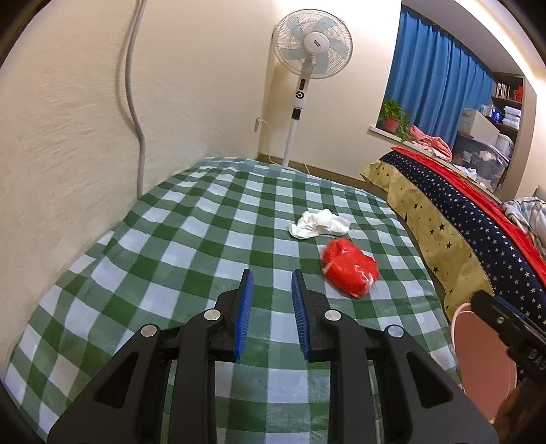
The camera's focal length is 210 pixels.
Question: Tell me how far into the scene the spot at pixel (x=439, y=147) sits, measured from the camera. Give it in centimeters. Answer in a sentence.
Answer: The spot at pixel (x=439, y=147) lies at roughly 127.7 centimetres from the camera.

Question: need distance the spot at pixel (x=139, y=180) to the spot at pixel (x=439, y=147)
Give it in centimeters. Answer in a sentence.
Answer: The spot at pixel (x=439, y=147) lies at a distance from the spot at pixel (x=139, y=180) of about 197.3 centimetres.

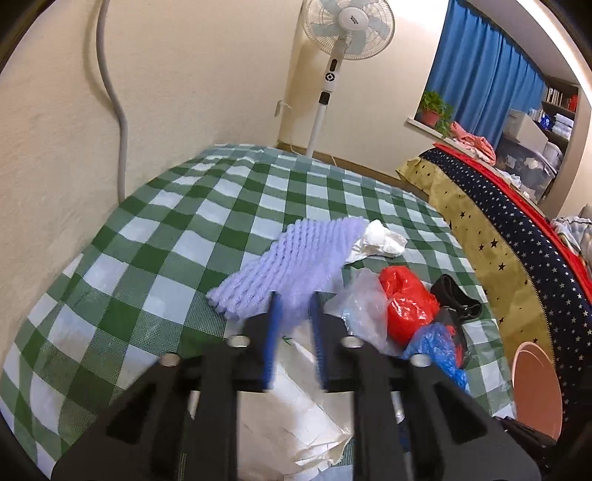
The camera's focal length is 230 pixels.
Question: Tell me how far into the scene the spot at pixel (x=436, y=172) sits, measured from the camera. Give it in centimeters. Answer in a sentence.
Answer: The spot at pixel (x=436, y=172) lies at roughly 75.5 centimetres from the camera.

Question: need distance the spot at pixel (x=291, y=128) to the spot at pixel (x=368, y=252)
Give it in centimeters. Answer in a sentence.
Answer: The spot at pixel (x=368, y=252) lies at a distance from the spot at pixel (x=291, y=128) of about 127.5 centimetres.

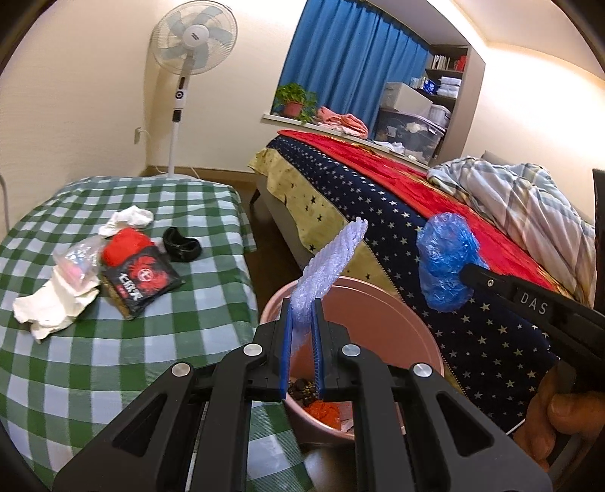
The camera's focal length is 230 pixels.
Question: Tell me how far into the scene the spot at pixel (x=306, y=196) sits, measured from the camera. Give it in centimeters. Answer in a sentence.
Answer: The spot at pixel (x=306, y=196) lies at roughly 66.5 centimetres from the camera.

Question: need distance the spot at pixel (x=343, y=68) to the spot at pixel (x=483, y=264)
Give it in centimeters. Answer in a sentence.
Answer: The spot at pixel (x=483, y=264) lies at a distance from the spot at pixel (x=343, y=68) of about 244.8 centimetres.

